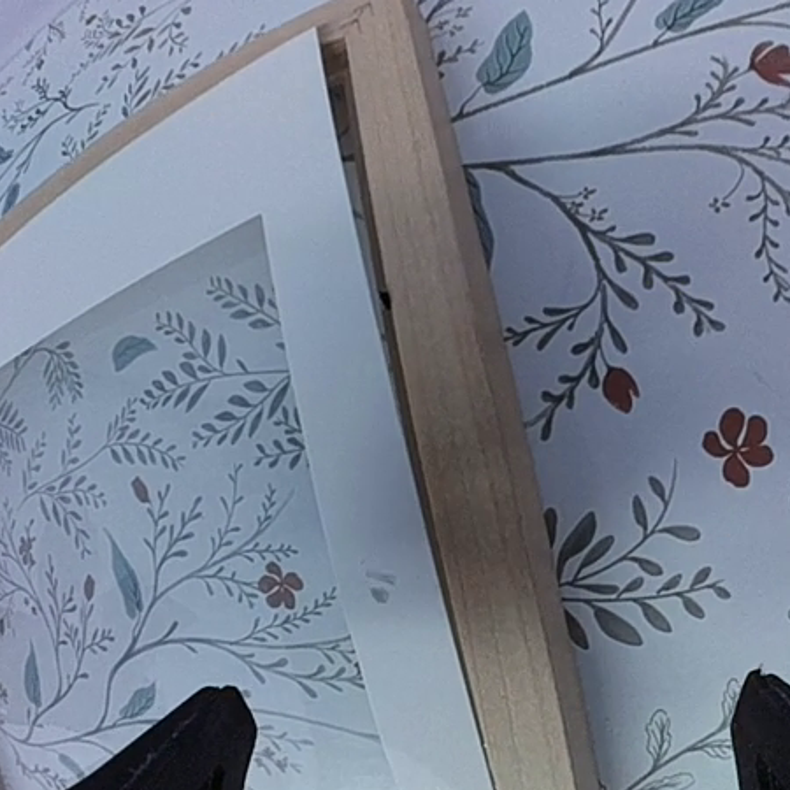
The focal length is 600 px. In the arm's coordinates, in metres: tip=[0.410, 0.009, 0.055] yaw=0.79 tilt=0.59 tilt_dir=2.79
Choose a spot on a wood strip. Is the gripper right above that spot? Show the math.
Wood strip: at (471, 455)
Going straight down, the gripper lands at: (517, 682)
Error right in the picture ≈ -0.008 m
Error up in the picture ≈ 0.047 m
Picture right, in the arm's axes = (cos(yaw), sin(yaw)) = (cos(0.79), sin(0.79)) = (0.704, 0.710)
Picture up, in the arm's axes = (-sin(yaw), cos(yaw)) = (-0.710, 0.704)
Move = error right * picture right + error up * picture up = -0.008 * (0.704, 0.710) + 0.047 * (-0.710, 0.704) = (-0.039, 0.027) m
New position = tip + move = (0.410, 0.009) + (-0.039, 0.027) = (0.371, 0.036) m
Distance to move = sqrt((-0.039)^2 + 0.027^2) = 0.047 m
Lined up (within 0.02 m)? 0.047 >= 0.02, so no
